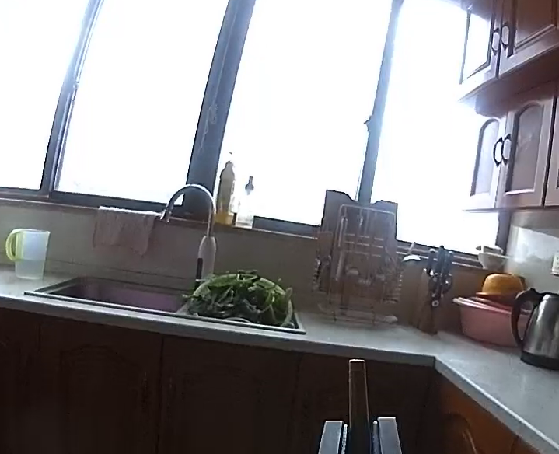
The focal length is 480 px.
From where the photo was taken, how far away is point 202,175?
75.20 inches

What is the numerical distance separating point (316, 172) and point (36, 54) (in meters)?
1.405

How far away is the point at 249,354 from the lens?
116.3 centimetres

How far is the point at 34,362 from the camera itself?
113.7 centimetres

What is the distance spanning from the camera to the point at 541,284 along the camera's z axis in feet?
5.225

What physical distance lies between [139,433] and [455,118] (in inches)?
67.04

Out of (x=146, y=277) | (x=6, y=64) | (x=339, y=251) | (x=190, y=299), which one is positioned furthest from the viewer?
(x=6, y=64)

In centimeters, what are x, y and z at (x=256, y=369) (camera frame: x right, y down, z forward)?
(-6.3, 35.3, 116.4)

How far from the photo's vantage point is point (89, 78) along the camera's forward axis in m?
1.926

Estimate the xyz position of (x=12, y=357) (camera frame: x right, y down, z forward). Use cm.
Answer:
(-74.2, 31.7, 113.4)

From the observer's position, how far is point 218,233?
1.695m

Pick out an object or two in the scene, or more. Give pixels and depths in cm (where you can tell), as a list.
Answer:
- sink [121, 295]
- kettle [549, 322]: 121.1 cm

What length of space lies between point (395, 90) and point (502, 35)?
61.9 cm

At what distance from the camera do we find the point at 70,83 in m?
1.897

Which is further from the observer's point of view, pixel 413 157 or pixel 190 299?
pixel 413 157

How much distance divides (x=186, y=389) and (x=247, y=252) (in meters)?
0.643

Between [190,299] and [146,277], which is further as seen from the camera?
[146,277]

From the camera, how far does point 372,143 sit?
6.390 ft
